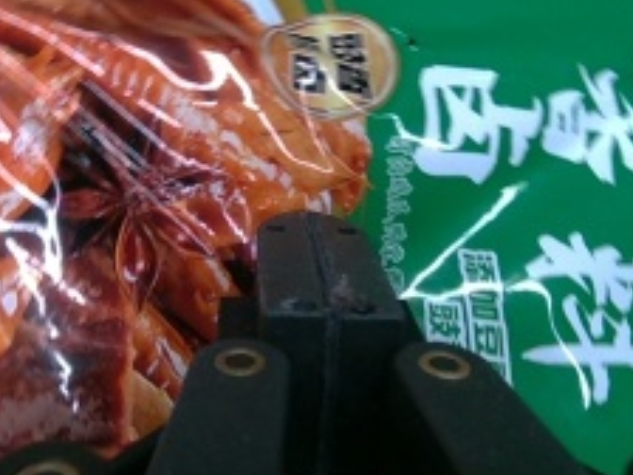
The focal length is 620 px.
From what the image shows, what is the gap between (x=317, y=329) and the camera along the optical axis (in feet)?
0.243

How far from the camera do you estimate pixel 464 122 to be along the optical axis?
0.403 ft

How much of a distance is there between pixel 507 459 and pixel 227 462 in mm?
25

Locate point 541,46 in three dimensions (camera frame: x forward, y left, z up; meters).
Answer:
(0.133, -0.046, 0.040)

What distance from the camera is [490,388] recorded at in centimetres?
6.8

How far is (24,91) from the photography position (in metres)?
0.098

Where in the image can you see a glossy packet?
(66, 204)

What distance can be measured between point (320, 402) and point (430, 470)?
0.018 meters

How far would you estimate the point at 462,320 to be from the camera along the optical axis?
0.341ft

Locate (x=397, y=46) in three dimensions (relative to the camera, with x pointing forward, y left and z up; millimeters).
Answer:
(123, -16, 38)

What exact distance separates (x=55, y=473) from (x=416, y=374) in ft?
0.127

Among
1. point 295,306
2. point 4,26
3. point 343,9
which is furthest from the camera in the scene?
point 343,9

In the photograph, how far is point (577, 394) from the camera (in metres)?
0.119

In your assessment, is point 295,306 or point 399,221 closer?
point 295,306

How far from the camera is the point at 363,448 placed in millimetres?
78

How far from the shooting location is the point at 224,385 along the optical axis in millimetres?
65

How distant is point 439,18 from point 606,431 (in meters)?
0.084

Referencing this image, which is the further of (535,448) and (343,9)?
(343,9)
